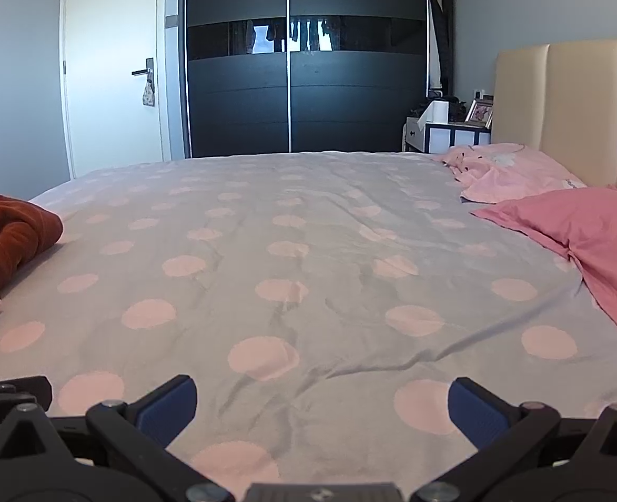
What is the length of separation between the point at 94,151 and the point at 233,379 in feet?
9.306

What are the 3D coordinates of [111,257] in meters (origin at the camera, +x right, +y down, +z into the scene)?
(-0.360, 0.005, 0.661)

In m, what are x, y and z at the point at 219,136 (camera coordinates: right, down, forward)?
(-0.612, -0.794, 2.603)

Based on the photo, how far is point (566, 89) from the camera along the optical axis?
106.2 centimetres

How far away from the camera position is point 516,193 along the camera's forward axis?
0.964 meters

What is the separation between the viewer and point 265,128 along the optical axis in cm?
257.9

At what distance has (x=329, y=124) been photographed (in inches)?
100.44

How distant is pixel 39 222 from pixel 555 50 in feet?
5.319

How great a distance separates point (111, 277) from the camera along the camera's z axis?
578 millimetres

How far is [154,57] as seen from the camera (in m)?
2.346

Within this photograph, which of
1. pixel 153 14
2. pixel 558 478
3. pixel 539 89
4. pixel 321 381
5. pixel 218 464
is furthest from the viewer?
pixel 153 14

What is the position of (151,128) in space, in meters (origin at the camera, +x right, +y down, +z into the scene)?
(-1.097, -0.873, 2.532)

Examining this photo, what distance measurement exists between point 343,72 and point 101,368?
247.2 cm

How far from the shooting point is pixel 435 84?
2.418m

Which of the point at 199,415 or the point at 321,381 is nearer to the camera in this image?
the point at 199,415

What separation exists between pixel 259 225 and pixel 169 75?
2157 mm

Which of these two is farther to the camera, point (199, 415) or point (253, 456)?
point (199, 415)

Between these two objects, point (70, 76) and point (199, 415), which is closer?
point (199, 415)

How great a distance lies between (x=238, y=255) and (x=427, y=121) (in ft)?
5.021

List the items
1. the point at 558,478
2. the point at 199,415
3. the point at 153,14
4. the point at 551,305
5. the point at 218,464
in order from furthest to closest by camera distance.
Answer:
1. the point at 153,14
2. the point at 551,305
3. the point at 199,415
4. the point at 218,464
5. the point at 558,478

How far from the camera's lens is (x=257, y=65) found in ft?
7.942

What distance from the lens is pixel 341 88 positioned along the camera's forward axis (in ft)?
8.070

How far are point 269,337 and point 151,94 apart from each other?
2.558 m
